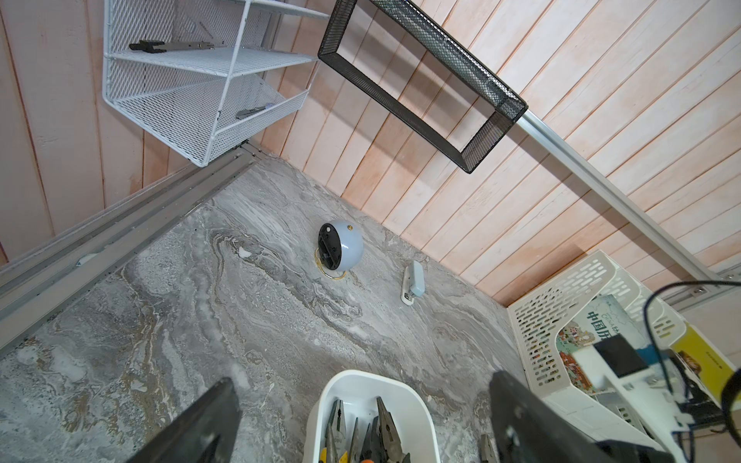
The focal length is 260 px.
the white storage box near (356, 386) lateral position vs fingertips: Left: 1.0 cm
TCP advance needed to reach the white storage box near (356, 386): 15.5 cm
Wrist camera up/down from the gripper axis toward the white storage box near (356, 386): Down
